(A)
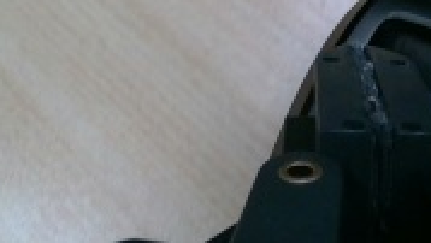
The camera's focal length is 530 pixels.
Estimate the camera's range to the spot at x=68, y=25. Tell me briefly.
It's roughly 15.9 centimetres from the lens.

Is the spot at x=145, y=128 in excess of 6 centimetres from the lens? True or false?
True.

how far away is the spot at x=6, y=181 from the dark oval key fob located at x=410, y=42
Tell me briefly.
~10.4 centimetres

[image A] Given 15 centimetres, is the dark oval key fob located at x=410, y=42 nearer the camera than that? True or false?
True.

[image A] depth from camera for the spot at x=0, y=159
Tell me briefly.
Depth: 14.4 centimetres.

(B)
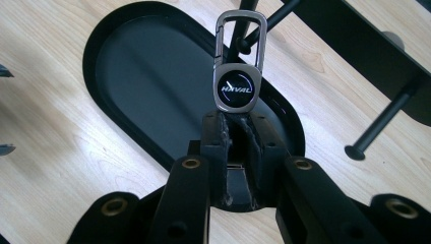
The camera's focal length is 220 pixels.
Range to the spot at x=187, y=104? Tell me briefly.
Around 28.5 centimetres.

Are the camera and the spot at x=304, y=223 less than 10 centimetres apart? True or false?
True.

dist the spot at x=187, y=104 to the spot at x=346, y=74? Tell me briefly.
Roughly 21.9 centimetres in a straight line.

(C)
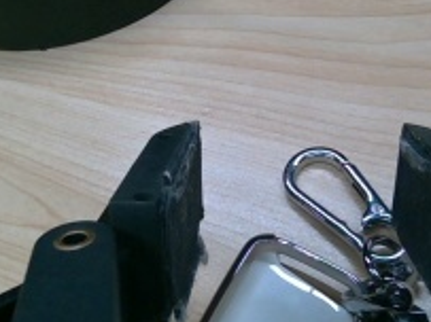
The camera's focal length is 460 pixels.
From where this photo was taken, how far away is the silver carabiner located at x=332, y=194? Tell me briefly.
14.0 centimetres, roughly.

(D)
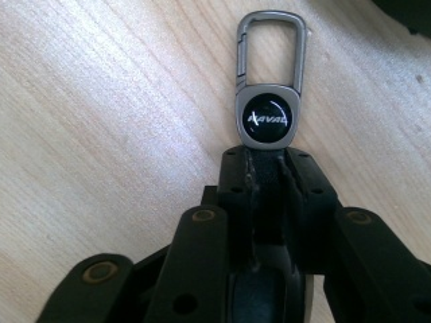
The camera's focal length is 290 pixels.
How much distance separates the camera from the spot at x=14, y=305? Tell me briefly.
Roughly 13.5 centimetres.

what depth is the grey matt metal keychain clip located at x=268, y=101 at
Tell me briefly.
8.1 centimetres, roughly.

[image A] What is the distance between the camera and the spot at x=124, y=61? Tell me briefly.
The spot at x=124, y=61 sits about 15.0 centimetres away.

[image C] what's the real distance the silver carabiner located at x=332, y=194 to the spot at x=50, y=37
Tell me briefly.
Straight line: 13.5 centimetres.

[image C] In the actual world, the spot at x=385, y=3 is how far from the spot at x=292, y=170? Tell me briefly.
My estimate is 9.3 centimetres.

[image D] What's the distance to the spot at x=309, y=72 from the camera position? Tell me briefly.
It's 9.6 centimetres away.

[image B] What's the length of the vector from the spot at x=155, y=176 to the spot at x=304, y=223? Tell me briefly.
About 24.4 centimetres, straight-line.

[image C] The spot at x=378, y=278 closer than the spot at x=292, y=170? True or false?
True.

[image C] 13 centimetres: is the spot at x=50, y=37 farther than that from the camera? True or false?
True.

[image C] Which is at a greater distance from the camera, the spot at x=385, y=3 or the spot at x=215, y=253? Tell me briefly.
The more distant is the spot at x=385, y=3.

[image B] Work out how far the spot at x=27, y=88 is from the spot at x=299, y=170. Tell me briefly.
approx 34.4 centimetres

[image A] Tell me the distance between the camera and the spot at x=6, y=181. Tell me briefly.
14.2 centimetres.

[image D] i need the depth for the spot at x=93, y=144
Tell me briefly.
Around 11.1 centimetres.

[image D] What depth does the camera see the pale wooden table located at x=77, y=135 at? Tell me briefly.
About 11.0 centimetres from the camera.

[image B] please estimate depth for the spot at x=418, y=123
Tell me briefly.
The spot at x=418, y=123 sits about 29.9 centimetres away.

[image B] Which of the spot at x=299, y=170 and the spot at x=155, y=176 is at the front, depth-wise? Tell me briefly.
The spot at x=299, y=170 is closer to the camera.

